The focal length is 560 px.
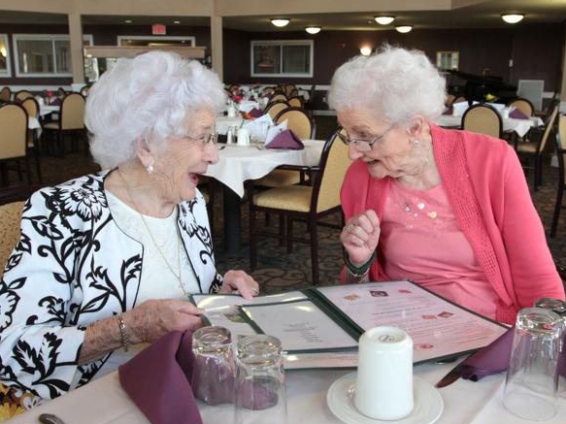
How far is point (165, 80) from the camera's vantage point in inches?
53.2

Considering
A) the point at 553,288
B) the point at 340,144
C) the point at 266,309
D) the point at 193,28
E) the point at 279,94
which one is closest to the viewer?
the point at 266,309

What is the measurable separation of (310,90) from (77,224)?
1637cm

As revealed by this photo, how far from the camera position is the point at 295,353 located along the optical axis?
38.2 inches

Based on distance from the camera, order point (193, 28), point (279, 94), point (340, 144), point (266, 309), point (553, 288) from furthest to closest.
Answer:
point (193, 28), point (279, 94), point (340, 144), point (553, 288), point (266, 309)

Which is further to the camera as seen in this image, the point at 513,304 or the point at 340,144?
the point at 340,144

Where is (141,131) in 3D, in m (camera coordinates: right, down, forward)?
(-0.34, -0.19, 1.36)

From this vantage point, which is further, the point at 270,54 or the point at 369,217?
the point at 270,54

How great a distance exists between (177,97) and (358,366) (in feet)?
2.67

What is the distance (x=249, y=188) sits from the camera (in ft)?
12.8

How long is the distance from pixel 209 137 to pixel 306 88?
17093 mm

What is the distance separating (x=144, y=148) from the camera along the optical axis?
4.56ft

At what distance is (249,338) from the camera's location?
2.64 feet

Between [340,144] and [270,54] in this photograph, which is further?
[270,54]

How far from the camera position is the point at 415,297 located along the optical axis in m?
1.22

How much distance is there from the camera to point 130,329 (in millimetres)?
1187

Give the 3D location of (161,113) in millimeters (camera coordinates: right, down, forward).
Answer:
(-290, -237, 1360)

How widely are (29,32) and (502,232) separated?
18577 mm

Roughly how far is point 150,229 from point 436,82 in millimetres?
873

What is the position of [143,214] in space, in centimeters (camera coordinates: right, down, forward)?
(-36, 1, 144)

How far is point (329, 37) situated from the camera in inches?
711

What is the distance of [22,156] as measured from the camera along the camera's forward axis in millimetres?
6157

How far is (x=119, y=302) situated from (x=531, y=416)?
0.91 meters
